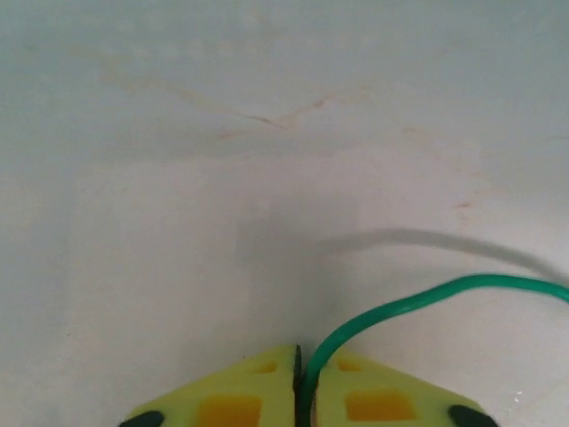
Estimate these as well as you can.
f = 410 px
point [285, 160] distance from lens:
10 centimetres
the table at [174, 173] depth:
10 centimetres
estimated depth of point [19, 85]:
10 centimetres
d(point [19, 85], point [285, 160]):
7 centimetres
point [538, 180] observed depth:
10 centimetres
